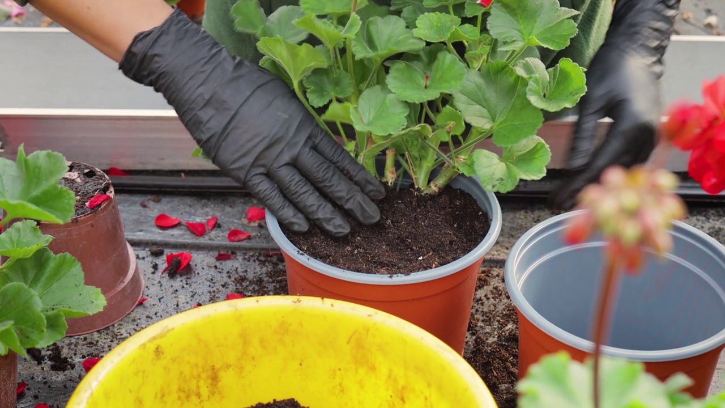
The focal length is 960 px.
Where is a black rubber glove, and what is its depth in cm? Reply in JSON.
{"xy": [252, 127], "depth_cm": 72.0}
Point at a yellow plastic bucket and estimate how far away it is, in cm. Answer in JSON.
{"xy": [281, 359], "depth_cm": 60.6}
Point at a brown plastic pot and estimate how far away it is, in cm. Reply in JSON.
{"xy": [401, 292], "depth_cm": 67.4}
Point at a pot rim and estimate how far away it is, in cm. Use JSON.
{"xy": [413, 276], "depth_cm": 66.2}
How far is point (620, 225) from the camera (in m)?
0.341
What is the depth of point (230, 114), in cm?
72.5
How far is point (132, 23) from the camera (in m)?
0.732
